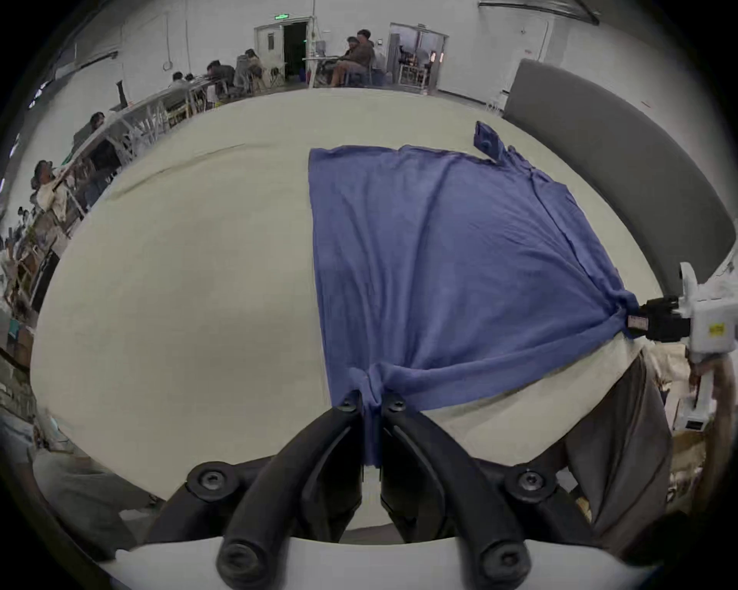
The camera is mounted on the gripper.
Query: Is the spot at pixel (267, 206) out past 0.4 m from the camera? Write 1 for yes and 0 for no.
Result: 0
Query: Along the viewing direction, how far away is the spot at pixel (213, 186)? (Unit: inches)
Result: 10
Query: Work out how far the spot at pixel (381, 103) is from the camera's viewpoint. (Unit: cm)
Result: 58
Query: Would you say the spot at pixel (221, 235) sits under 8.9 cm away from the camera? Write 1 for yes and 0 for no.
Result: 0
